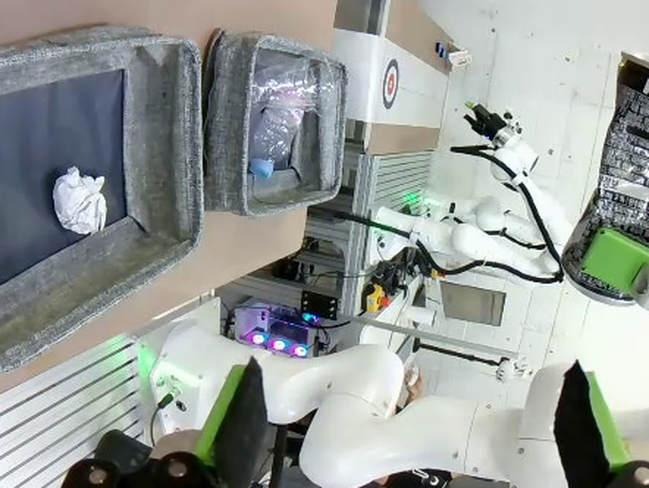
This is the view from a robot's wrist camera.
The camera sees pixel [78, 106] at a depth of 42 cm.
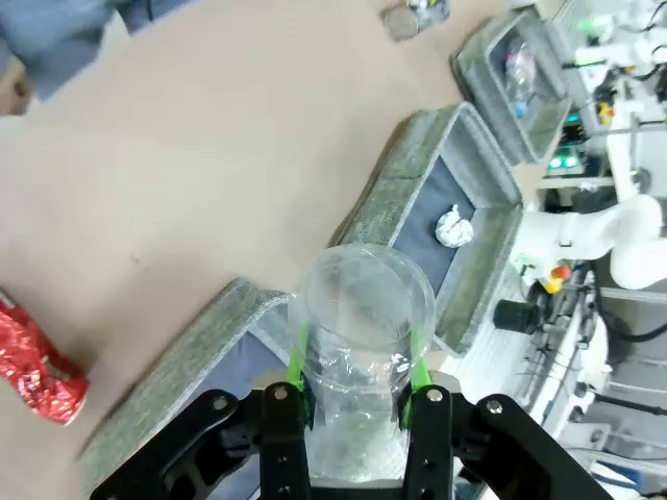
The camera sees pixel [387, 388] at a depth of 12 cm.
